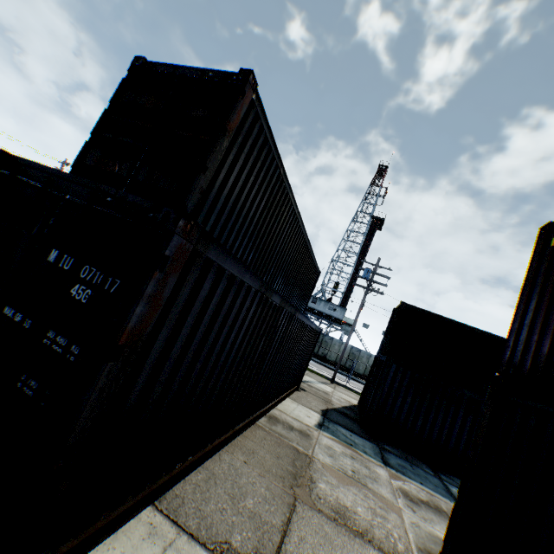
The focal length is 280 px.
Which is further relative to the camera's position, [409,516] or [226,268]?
[409,516]

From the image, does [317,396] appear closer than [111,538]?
No

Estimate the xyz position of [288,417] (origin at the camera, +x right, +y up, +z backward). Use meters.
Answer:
(0.35, -4.27, -8.41)

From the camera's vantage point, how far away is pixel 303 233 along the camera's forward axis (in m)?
10.2

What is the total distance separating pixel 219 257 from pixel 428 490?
8.88 meters

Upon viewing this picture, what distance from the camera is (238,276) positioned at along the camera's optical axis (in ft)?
11.0

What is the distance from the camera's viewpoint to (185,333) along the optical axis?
276 centimetres

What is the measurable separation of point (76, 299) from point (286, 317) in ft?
15.1

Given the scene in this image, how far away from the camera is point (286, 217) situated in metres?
8.15

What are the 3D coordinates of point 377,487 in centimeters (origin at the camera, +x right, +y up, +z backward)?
(229, -479, -630)

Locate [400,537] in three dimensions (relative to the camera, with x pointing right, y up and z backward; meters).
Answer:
(2.12, -4.48, -4.77)

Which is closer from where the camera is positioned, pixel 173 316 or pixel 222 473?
pixel 173 316

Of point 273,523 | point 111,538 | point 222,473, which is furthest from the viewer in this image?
point 222,473

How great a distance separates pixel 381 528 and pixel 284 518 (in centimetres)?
206

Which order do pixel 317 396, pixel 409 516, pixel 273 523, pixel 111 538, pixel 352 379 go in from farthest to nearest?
pixel 352 379 → pixel 317 396 → pixel 409 516 → pixel 273 523 → pixel 111 538

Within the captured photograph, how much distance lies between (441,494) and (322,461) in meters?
4.07

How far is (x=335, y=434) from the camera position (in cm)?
880

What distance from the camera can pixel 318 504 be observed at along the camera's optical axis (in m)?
4.68

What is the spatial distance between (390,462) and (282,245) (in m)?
7.38

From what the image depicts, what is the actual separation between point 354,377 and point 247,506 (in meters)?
31.7

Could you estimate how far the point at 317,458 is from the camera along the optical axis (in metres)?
6.45

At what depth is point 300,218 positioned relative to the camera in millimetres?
9344

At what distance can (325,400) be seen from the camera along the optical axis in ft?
43.1
